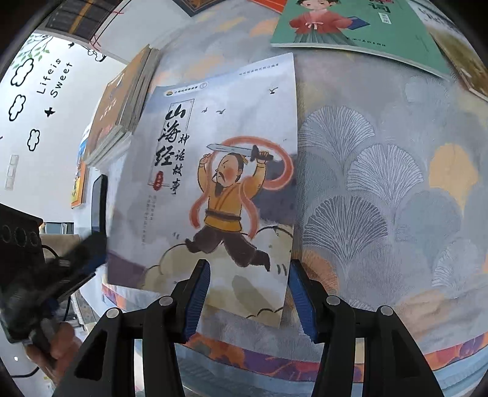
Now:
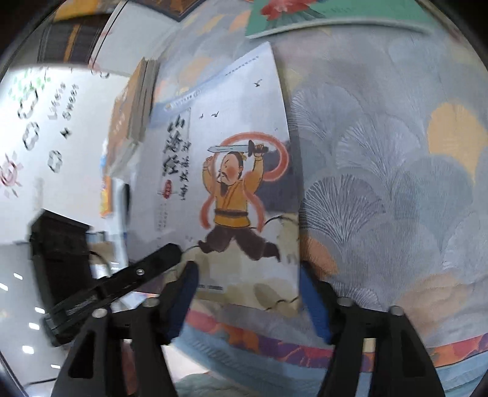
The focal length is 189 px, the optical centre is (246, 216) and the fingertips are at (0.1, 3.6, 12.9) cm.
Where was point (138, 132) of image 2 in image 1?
[129, 120]
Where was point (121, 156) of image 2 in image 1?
[105, 143]
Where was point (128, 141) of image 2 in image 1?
[116, 127]
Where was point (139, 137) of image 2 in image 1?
[130, 125]
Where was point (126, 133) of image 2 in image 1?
[116, 118]
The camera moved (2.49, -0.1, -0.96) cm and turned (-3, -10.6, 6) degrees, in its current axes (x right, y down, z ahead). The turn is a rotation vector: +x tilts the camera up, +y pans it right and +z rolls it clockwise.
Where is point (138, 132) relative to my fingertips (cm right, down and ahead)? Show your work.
In image 1: (129, 120)
Lens distortion: too large to triangulate
Depth: about 22.7 cm
Right of the camera: about -16.0 cm
Down from the camera: about -12.5 cm
Offset = (right, down, depth) - fingertips = (-16.0, -12.5, 22.7) - (0.1, 3.6, 12.9) = (-16.1, -16.1, 9.8) cm
Would closing now pinch that exact spot? no
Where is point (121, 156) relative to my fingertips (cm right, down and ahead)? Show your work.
In image 1: (105, 143)
Lens distortion: too large to triangulate
Depth: about 24.5 cm
Right of the camera: about -20.2 cm
Down from the camera: about -9.8 cm
Offset = (right, down, depth) - fingertips = (-20.2, -9.8, 24.5) - (0.1, 3.6, 12.9) = (-20.3, -13.4, 11.6) cm
Would closing now pinch that exact spot? no
